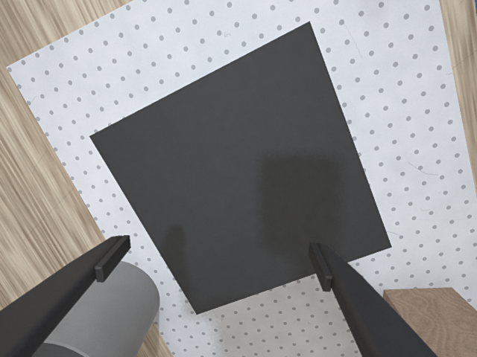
Pointing the fingers straight at the mug calls for a shift of 4 inches left and 4 inches down.
Aligning the fingers with the block located at (438, 318), as seen in the wrist camera, takes a vertical move of 5 inches down.
The sideways and vertical offset from the gripper's axis to the point at (256, 5) is 1 inch right and 5 inches up.
Only counting the approach direction, the point at (309, 209) is forward of the fingertip plane by 2 inches.
The up/down move of the end effector in its own frame that lines it up with the point at (47, 25) is 4 inches up.
Measured along the approach axis, the fingertips are short of the mug by 3 inches.
Your fingertips get to the box located at (247, 174) if you move the hand 0 inches right, 0 inches up and 2 inches forward.
The forward offset of the point at (256, 5) from the gripper's fingertips along the tool axis is 6 inches.
